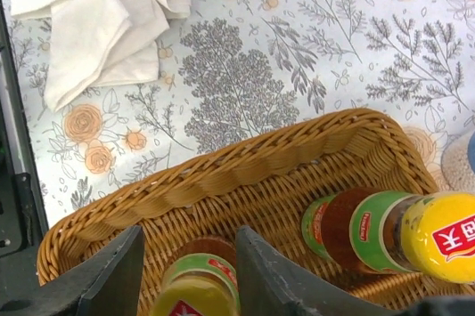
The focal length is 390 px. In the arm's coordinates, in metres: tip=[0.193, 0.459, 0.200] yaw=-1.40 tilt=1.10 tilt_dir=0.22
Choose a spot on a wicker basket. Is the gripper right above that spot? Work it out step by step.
Wicker basket: pixel (250, 185)
Spot straight below the gripper: (212, 256)
Gap right in the picture ≈ 0.035 m
Gap up in the picture ≈ 0.060 m
Picture right, in the arm's axes = (cos(yaw), sin(yaw)) = (cos(-1.40), sin(-1.40)) = (0.170, -0.985)
Picture up, in the arm's axes = (-sin(yaw), cos(yaw)) = (0.985, 0.170)
Move = gap right × picture right + gap up × picture up = 0.035 × (0.170, -0.985) + 0.060 × (0.985, 0.170) = (0.065, -0.024) m
New position = tip + move = (0.193, 0.459) + (0.065, -0.024) = (0.258, 0.435) m
Distance to move = √(0.065² + (-0.024)²) = 0.069 m
Lined up (within 0.02 m)? 0.069 ≥ 0.02, so no
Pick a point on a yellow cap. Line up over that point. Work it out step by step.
Yellow cap: pixel (454, 235)
Spot straight below the gripper: (212, 256)
Gap right in the picture ≈ 0.096 m
Gap up in the picture ≈ -0.003 m
Picture right, in the arm's axes = (cos(yaw), sin(yaw)) = (cos(-1.40), sin(-1.40)) = (0.170, -0.985)
Picture up, in the arm's axes = (-sin(yaw), cos(yaw)) = (0.985, 0.170)
Move = gap right × picture right + gap up × picture up = 0.096 × (0.170, -0.985) + (-0.003) × (0.985, 0.170) = (0.013, -0.095) m
New position = tip + move = (0.193, 0.459) + (0.013, -0.095) = (0.206, 0.364) m
Distance to move = √(0.013² + (-0.095)²) = 0.096 m
Lined up already (within 0.02 m)? 0.096 ≥ 0.02, so no
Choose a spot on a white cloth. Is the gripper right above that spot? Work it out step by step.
White cloth: pixel (111, 5)
Spot straight below the gripper: (212, 256)
Gap right in the picture ≈ -0.081 m
Gap up in the picture ≈ 0.213 m
Picture right, in the arm's axes = (cos(yaw), sin(yaw)) = (cos(-1.40), sin(-1.40)) = (0.170, -0.985)
Picture up, in the arm's axes = (-sin(yaw), cos(yaw)) = (0.985, 0.170)
Move = gap right × picture right + gap up × picture up = -0.081 × (0.170, -0.985) + 0.213 × (0.985, 0.170) = (0.196, 0.116) m
New position = tip + move = (0.193, 0.459) + (0.196, 0.116) = (0.389, 0.575) m
Distance to move = √(0.196² + 0.116²) = 0.228 m
Lined up (within 0.02 m)? 0.228 ≥ 0.02, so no
